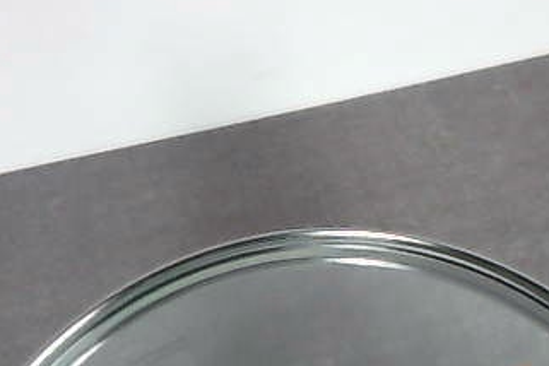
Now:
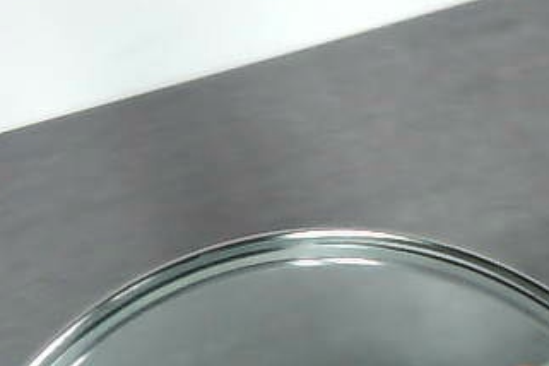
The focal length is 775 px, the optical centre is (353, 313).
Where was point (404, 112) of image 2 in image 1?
[515, 150]
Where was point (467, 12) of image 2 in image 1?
out of view
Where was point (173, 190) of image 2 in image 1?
[290, 211]
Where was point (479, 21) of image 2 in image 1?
out of view
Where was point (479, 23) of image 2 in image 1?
out of view
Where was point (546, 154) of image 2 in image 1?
out of view
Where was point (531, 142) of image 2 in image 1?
out of view
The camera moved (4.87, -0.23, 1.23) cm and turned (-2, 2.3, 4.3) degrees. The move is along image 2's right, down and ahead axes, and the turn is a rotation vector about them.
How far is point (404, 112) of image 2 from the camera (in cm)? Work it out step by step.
Same point in image 1: (515, 150)
Lens distortion: small
Corrected for the turn = (515, 150) rotated by (2, -2.3, -4.3) degrees = (470, 112)
Parallax in x = 470 - 404 = 66 px
Pixels from centre = 470 - 353 = 117 px
Depth = (focal length * move right - pixels from centre * move ahead) / parallax = (775 * 4.87 - 117 * 1.23) / 66 = (3774.25 - 143.91) / 66 = 3630.34 / 66 = 55.0 cm
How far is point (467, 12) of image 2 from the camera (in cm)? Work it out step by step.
Same point in image 1: out of view, so can't triangulate
Estimated depth ≈ 59.4 cm
